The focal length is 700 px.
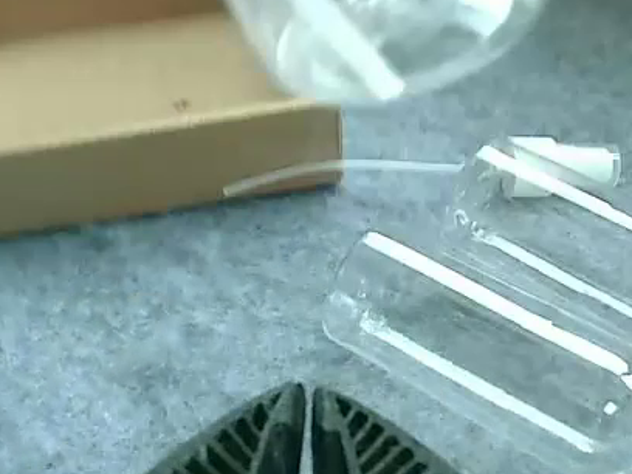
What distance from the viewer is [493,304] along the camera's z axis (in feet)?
0.760

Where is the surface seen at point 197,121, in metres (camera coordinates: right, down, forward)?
(-0.039, -0.038, 0.238)

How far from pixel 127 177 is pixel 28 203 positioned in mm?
35

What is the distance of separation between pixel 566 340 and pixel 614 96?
0.470 feet

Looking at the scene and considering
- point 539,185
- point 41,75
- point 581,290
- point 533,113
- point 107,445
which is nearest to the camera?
point 107,445

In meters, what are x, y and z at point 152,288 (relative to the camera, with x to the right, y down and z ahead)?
(-0.056, 0.018, 0.243)

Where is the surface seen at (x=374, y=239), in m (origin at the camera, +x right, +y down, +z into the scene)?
(0.021, 0.001, 0.255)

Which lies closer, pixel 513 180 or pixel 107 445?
pixel 107 445

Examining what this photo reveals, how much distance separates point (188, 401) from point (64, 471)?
0.124ft

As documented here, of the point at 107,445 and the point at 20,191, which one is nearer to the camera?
the point at 107,445

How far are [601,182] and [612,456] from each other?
10.8 centimetres

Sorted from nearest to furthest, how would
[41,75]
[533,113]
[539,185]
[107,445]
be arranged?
[107,445] < [539,185] < [533,113] < [41,75]

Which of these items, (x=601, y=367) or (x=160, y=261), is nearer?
(x=601, y=367)

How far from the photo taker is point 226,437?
110 millimetres

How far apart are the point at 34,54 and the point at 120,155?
5.55 inches

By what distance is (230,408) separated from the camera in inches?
8.20

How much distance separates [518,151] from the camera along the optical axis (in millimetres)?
255

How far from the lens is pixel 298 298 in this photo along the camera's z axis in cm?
23.7

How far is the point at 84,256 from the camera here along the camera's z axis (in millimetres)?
255

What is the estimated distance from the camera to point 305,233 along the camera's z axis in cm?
25.9

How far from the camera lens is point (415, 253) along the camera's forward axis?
25.0 centimetres

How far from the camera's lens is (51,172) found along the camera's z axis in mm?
243
